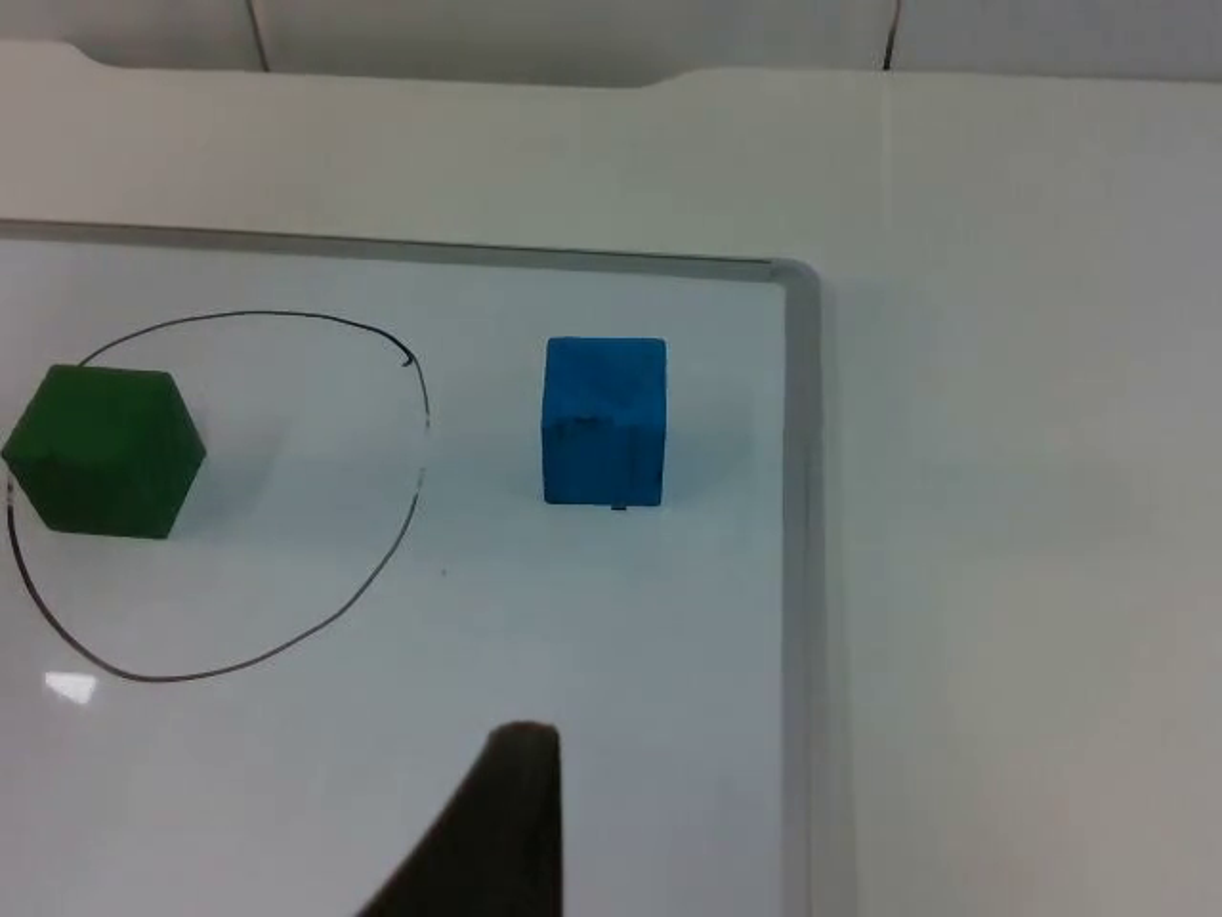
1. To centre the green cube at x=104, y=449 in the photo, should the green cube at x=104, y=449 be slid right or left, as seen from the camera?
Right.
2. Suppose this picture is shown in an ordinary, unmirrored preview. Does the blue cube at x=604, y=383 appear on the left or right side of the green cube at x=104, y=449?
Right.
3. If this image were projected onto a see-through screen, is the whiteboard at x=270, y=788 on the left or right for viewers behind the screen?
Right.
